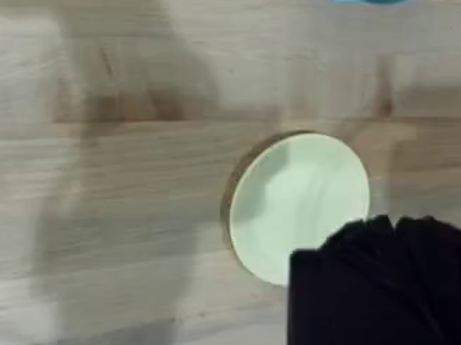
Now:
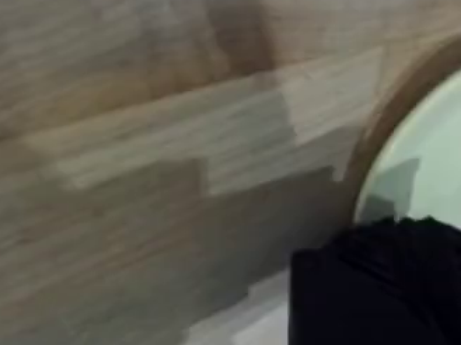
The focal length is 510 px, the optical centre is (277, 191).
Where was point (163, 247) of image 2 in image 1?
[119, 193]
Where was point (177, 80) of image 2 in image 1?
[133, 114]
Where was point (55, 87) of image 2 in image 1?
[83, 106]
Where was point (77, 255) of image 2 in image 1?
[79, 182]
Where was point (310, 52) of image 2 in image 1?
[200, 115]
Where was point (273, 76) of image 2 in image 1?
[181, 122]
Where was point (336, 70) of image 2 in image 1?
[217, 127]
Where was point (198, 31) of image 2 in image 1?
[144, 96]
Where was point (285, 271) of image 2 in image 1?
[190, 238]
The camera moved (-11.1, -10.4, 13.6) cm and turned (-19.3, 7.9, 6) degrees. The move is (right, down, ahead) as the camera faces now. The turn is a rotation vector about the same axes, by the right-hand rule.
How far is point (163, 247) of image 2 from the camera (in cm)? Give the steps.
In image 1: (119, 193)
Lens distortion: small
With the camera's turn undone = (119, 193) rotated by (19.3, -7.9, -6) degrees = (18, 33)
Disparity in y = 33 − 247 = -214 px
Pixels from centre = 33 − 191 = -158 px
Depth = (focal length × move down − pixels from centre × move ahead) / disparity = (510 × (-10.4) − (-158) × 13.6) / (-214) = (-5304 − (-2148.8)) / (-214) = -3155.2 / (-214) = 14.7 cm
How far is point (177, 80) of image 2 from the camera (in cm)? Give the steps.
In image 1: (133, 114)
Lens distortion: small
With the camera's turn undone = (133, 114) rotated by (19.3, -7.9, -6) degrees = (12, -66)
Disparity in x = 12 − 177 = -165 px
Pixels from centre = 12 − 277 = -265 px
Depth = (focal length × move right − pixels from centre × move ahead) / disparity = (510 × (-11.1) − (-265) × 13.6) / (-165) = (-5661 − (-3604)) / (-165) = -2057 / (-165) = 12.5 cm
